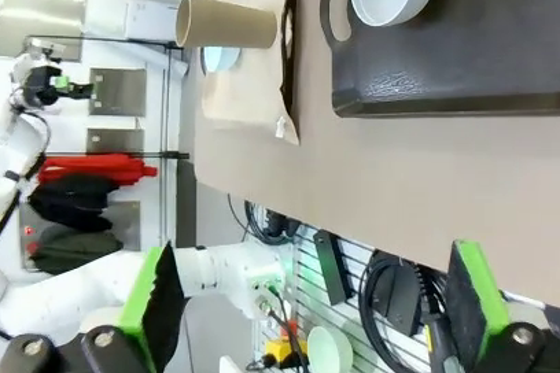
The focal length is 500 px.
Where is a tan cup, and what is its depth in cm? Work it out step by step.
Pixel: (209, 22)
Edge pixels: (224, 45), (229, 3)
Apparent size = √((229 - 224)² + (45 - 3)²) = 42 px
Real size ≈ 7.0 cm
Distance from the camera = focal length × real size / apparent size = 500 × 7.0 / 42 = 83.3 cm
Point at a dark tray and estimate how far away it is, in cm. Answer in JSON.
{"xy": [520, 39], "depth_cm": 40.9}
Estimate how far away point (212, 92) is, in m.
1.10
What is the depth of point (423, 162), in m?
0.53
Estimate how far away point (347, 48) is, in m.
0.64
